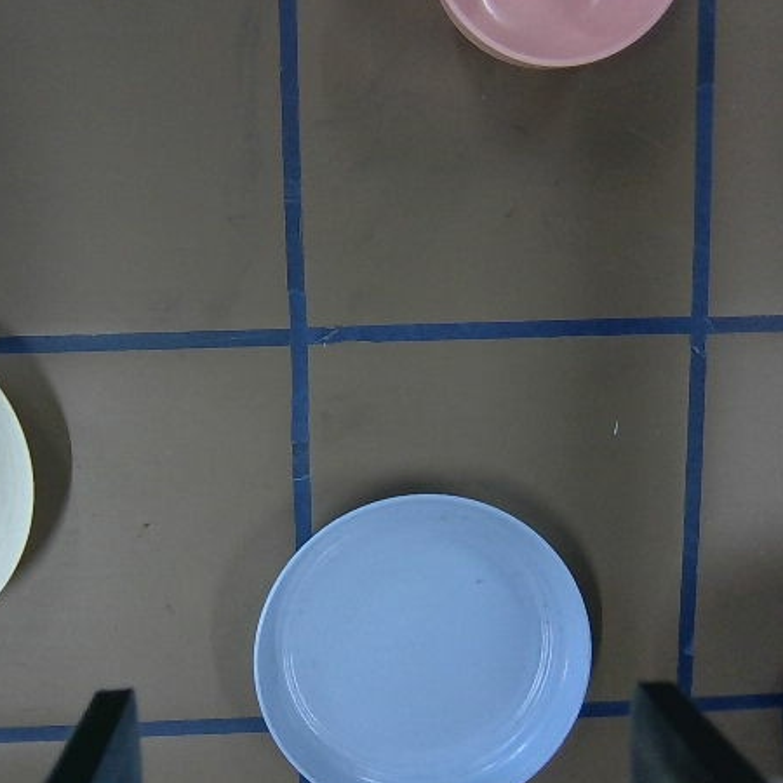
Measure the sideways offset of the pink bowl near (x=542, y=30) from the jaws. Right: 4.4 inches
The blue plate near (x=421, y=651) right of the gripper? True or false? True
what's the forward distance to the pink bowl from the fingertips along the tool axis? Approximately 12.5 inches
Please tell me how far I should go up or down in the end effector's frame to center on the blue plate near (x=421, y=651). Down: 5.0 inches
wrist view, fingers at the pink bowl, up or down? Up
